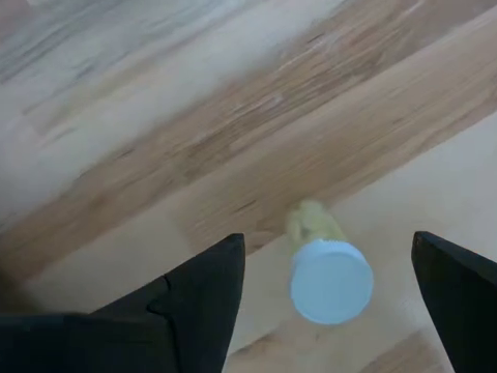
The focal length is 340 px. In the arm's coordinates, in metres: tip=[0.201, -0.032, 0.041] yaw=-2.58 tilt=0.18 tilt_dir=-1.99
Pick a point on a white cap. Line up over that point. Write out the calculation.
White cap: pixel (330, 268)
Where the gripper would land: (329, 248)
Error right in the picture: about -0.001 m
Error up in the picture: about -0.004 m
Picture right, in the arm's axes = (cos(yaw), sin(yaw)) = (cos(-2.58), sin(-2.58)) = (-0.846, -0.533)
Picture up, in the arm's axes = (-sin(yaw), cos(yaw)) = (0.533, -0.846)
Move = error right * picture right + error up * picture up = -0.001 * (-0.846, -0.533) + (-0.004) * (0.533, -0.846) = (-0.001, 0.004) m
New position = tip + move = (0.201, -0.032) + (-0.001, 0.004) = (0.200, -0.028) m
Length of the move = sqrt((-0.001)^2 + 0.004^2) = 0.004 m
Lined up already (within 0.02 m)? 0.004 < 0.02, so yes
